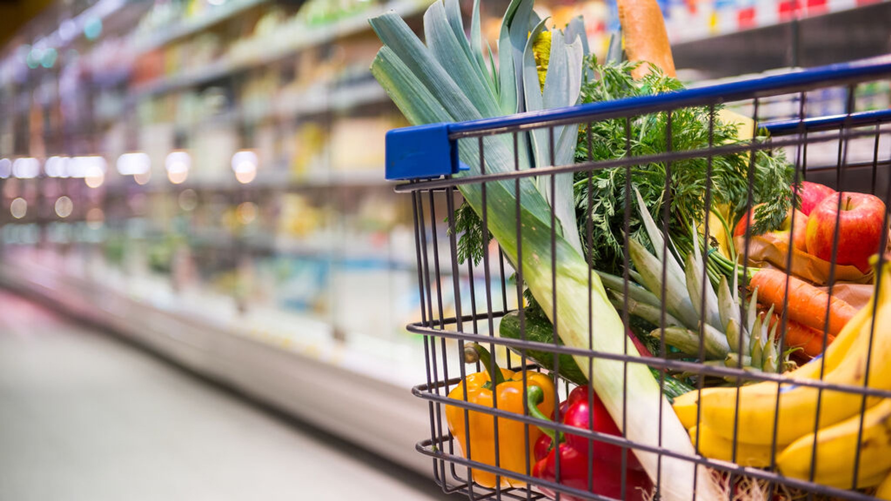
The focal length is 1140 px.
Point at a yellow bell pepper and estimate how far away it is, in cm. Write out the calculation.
Position in the image: (487, 422)
Endpoints: (485, 349), (501, 486)
Apparent span = √((501 − 485)² + (486 − 349)²) = 138 px
Real span ≈ 11.4 cm
Distance from the camera = focal length × real span / apparent span = 1140 × 11.4 / 138 = 94.2 cm
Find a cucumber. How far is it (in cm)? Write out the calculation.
Position in the image: (566, 362)
Endpoints: (500, 326), (691, 390)
Apparent span = √((691 − 500)² + (390 − 326)²) = 201 px
Real span ≈ 16.7 cm
Distance from the camera = focal length × real span / apparent span = 1140 × 16.7 / 201 = 94.7 cm
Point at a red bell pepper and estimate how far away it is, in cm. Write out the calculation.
Position in the image: (581, 449)
Endpoints: (527, 393), (641, 500)
Apparent span = √((641 − 527)² + (500 − 393)²) = 156 px
Real span ≈ 12.0 cm
Distance from the camera = focal length × real span / apparent span = 1140 × 12.0 / 156 = 87.7 cm
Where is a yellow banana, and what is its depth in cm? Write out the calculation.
Position in the image: (770, 389)
Endpoints: (681, 421), (871, 315)
Apparent span = √((871 − 681)² + (421 − 315)²) = 218 px
Real span ≈ 15.0 cm
Distance from the camera = focal length × real span / apparent span = 1140 × 15.0 / 218 = 78.4 cm
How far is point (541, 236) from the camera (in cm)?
91.2
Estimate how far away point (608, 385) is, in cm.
85.7
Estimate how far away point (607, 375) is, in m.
0.859
